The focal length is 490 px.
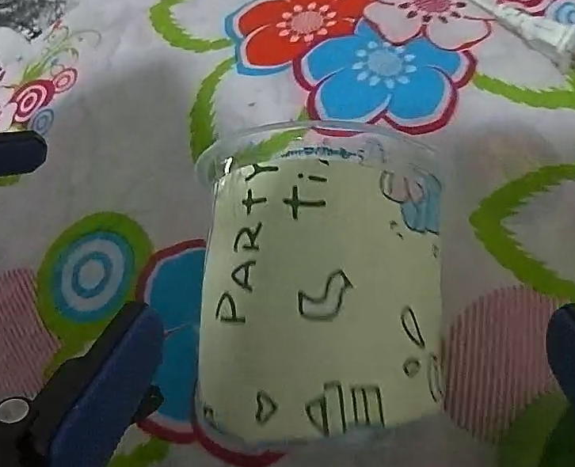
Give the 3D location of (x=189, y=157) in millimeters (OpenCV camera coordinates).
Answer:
(-42, -31, 202)

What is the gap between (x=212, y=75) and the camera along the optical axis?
21.8 cm

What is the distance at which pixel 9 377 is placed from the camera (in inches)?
6.94

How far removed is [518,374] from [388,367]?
0.075m

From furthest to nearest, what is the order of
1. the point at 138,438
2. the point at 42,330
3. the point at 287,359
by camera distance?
1. the point at 42,330
2. the point at 138,438
3. the point at 287,359

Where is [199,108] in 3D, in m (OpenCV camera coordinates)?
(-0.040, -0.055, 0.211)

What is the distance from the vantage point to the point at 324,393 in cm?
9.6

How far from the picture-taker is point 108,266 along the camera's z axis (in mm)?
188

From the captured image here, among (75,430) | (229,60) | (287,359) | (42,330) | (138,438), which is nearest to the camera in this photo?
(75,430)

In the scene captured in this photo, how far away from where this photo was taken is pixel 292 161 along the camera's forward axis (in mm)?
112

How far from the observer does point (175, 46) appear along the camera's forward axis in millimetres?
231

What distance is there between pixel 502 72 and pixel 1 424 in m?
0.218

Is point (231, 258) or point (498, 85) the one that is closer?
point (231, 258)

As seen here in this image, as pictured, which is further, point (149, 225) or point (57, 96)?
point (57, 96)

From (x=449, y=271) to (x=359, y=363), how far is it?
0.263ft

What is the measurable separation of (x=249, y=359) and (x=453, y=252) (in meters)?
0.095

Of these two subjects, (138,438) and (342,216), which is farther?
(138,438)

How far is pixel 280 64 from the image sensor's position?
214mm

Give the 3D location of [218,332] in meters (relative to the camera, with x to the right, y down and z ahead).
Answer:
(-0.016, 0.023, 0.110)

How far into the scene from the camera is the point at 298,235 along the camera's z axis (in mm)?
106

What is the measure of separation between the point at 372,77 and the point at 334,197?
114mm

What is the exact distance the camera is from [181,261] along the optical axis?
184 millimetres

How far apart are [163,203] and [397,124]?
10.1 cm
